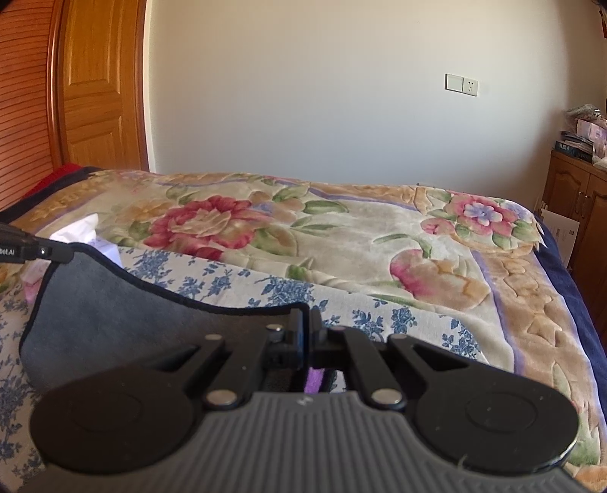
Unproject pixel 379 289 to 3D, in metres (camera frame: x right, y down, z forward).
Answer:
(0.101, 0.055, 0.374)

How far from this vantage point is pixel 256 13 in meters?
1.117

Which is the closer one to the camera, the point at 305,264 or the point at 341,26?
the point at 305,264

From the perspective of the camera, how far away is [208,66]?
1.339 metres

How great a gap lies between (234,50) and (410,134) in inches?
42.42

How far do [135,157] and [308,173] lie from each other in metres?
1.199

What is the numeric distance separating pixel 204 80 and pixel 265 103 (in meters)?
0.447

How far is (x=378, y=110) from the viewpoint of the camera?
1247 mm

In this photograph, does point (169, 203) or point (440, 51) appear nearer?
point (169, 203)

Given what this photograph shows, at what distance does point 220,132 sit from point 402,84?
3.485 feet

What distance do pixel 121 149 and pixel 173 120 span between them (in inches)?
15.63

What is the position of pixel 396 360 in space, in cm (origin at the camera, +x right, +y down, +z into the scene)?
(2.7, 3.3, 7.6)

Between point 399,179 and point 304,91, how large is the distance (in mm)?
678

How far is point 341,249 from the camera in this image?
46.7 centimetres

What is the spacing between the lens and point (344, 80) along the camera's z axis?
121.6 centimetres

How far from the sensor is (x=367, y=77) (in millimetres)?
1176

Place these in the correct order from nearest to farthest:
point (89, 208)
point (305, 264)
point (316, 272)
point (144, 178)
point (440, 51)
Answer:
1. point (316, 272)
2. point (305, 264)
3. point (89, 208)
4. point (144, 178)
5. point (440, 51)

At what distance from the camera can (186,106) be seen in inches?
59.29

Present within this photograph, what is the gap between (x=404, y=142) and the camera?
1281 millimetres

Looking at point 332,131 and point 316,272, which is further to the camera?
point 332,131

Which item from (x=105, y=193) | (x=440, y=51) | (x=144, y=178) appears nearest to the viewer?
(x=105, y=193)

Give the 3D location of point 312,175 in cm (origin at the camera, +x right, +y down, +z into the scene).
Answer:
(3.3, -40.6, 151.6)

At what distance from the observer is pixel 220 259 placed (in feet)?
1.361
